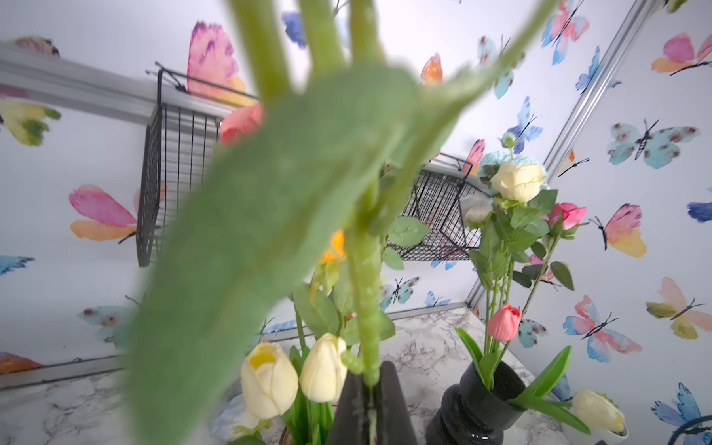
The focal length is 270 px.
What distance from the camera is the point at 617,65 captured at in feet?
2.166

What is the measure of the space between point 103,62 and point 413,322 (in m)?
0.760

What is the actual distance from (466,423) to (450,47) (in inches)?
23.15

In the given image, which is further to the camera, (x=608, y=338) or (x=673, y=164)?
(x=608, y=338)

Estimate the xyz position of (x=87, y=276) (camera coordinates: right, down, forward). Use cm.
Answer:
(-37.7, 7.2, 38.4)

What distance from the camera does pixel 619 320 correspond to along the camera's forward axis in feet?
2.102

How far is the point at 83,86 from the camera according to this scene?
10.92 inches

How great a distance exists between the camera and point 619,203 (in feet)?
2.145

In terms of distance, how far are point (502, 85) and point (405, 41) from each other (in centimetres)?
28.4

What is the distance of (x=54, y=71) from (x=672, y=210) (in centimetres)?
105.8

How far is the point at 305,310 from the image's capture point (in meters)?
0.226

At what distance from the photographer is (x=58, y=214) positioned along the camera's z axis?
1.100 feet

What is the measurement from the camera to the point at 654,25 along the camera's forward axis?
62.2 centimetres

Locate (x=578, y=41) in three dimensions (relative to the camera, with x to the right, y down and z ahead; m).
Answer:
(0.511, -0.389, 0.595)

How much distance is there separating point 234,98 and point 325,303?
28.1cm

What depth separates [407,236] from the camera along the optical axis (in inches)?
10.80

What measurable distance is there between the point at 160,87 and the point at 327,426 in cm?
36.5

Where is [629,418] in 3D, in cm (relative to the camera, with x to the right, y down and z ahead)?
(65.5, 43.8, 61.4)

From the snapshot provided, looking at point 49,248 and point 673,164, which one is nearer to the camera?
point 49,248

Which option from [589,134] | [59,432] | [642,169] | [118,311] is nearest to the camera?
[59,432]

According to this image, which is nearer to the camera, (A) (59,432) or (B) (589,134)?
(A) (59,432)

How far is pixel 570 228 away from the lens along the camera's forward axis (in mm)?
444

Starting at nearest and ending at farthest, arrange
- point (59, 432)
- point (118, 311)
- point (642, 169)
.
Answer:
point (59, 432) < point (118, 311) < point (642, 169)
